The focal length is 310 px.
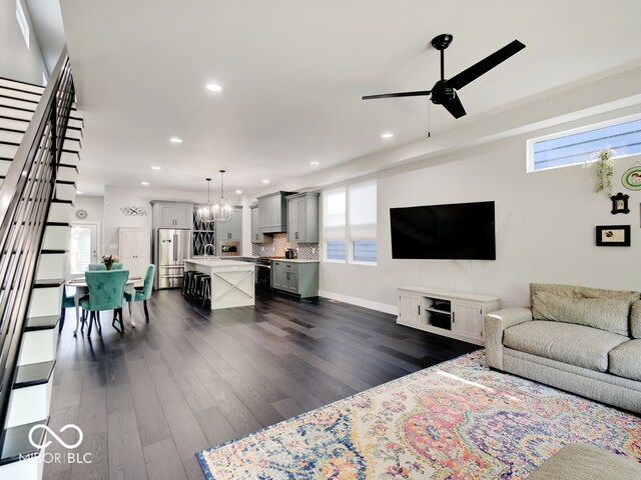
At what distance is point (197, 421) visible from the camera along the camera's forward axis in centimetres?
239

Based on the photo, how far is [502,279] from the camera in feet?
13.9

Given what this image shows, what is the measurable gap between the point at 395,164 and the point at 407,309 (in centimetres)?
254

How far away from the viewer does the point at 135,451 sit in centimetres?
204

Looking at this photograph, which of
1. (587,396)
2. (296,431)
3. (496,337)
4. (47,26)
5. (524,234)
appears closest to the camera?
(296,431)

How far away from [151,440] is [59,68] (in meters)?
3.04

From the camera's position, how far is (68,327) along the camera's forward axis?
4.98 meters

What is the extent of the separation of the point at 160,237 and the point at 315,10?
8242 mm

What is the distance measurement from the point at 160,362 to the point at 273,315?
2.40 metres

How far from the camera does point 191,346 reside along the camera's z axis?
4.07 m

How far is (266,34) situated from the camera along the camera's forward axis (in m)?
2.52

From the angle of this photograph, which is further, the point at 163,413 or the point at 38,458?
the point at 163,413

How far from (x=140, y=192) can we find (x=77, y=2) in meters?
7.89

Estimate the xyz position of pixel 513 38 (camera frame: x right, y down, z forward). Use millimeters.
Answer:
(1584, -1658, 2559)

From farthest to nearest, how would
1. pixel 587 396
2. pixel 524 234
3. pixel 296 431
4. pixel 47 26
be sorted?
pixel 47 26
pixel 524 234
pixel 587 396
pixel 296 431

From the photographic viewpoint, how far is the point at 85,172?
7.20 m

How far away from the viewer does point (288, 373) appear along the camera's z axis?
3.23 m

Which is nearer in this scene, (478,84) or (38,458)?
(38,458)

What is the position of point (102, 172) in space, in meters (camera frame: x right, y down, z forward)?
(-5.06, -1.57, 7.23)

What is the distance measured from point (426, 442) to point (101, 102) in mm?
4725

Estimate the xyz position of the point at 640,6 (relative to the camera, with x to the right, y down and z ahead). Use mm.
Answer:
(2304, -1684, 2242)

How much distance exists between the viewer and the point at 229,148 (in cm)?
542

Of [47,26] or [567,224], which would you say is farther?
[47,26]
